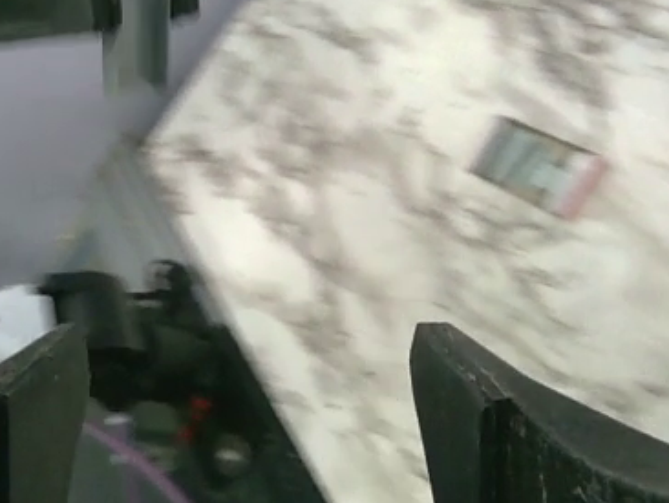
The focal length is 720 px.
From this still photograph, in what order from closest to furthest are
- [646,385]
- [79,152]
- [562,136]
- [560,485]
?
[560,485] < [646,385] < [562,136] < [79,152]

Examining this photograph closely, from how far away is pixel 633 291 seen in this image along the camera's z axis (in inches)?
15.30

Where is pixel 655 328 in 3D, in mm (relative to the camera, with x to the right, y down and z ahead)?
(163, 39, 377)

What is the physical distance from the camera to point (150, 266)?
67.1cm

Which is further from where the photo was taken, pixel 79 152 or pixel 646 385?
pixel 79 152

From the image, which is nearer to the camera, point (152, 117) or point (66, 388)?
point (66, 388)

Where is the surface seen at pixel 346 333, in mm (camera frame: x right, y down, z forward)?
(8, 57, 505)

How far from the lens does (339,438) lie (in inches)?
19.21

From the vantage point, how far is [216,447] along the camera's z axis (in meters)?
0.550

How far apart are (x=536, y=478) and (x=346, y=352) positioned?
42.0 cm

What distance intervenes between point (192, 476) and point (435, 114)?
33.3 cm

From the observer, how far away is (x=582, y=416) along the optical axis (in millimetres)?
95

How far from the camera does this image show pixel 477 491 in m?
0.105

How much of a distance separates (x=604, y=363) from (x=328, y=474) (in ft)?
0.649

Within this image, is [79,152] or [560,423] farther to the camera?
[79,152]

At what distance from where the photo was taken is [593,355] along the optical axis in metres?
0.394

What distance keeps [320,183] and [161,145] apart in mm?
228

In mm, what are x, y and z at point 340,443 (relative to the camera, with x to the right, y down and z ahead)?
(4, 129, 486)

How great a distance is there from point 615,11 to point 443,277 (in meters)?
0.187

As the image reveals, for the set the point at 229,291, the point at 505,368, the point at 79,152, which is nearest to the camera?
the point at 505,368

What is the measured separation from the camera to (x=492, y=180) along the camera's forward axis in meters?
0.458

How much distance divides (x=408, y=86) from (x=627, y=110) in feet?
0.520

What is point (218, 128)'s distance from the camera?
65.4 centimetres
